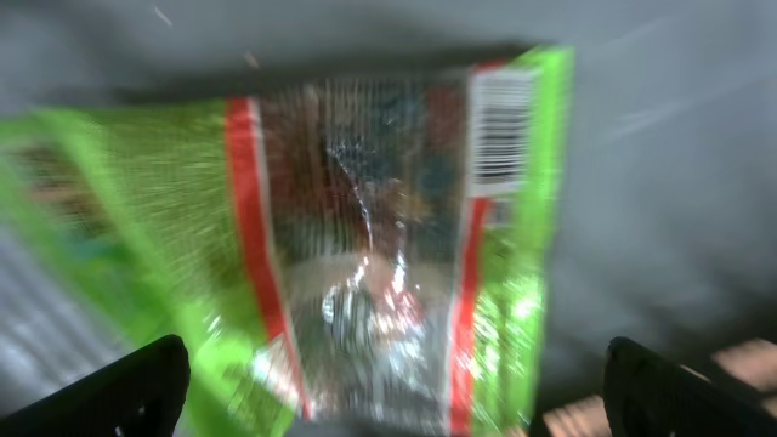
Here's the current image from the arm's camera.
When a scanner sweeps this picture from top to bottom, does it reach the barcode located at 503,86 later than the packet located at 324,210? no
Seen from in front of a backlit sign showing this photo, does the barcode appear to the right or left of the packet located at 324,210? right
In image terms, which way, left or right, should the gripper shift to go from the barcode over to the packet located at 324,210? left
